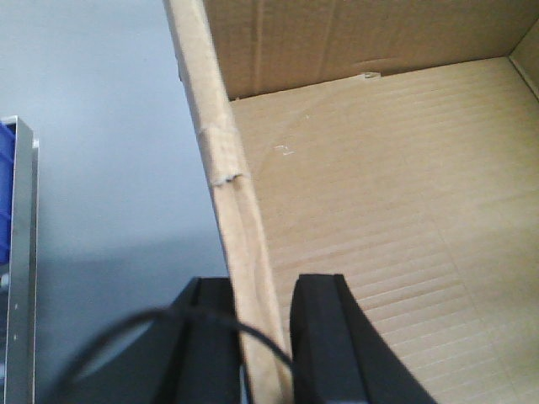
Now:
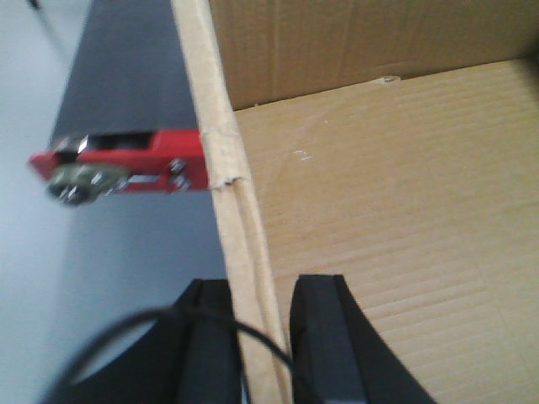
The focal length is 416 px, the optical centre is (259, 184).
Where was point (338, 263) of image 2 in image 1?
[319, 257]
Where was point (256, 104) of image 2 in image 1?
[237, 98]
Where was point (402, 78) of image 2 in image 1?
[382, 75]
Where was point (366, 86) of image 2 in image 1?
[347, 83]
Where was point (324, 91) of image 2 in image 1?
[306, 87]
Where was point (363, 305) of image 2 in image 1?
hidden
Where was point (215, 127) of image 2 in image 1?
moved
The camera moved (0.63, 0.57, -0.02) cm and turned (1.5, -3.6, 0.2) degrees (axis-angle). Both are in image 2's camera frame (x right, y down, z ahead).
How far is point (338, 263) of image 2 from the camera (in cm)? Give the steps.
In image 1: (319, 257)
Lens distortion: small
Without the rotation = (319, 257) rotated by (-1.5, 3.6, -0.2) degrees = (347, 269)
Parallax in x = 347 − 338 = 9 px, too small to triangulate
Estimated depth ≈ 28.4 cm
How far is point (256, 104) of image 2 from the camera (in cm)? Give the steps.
In image 1: (237, 98)
Lens distortion: small
Without the rotation = (237, 98) rotated by (-1.5, 3.6, -0.2) degrees = (263, 109)
Parallax in x = 263 − 256 = 7 px, too small to triangulate
Estimated depth ≈ 33.7 cm
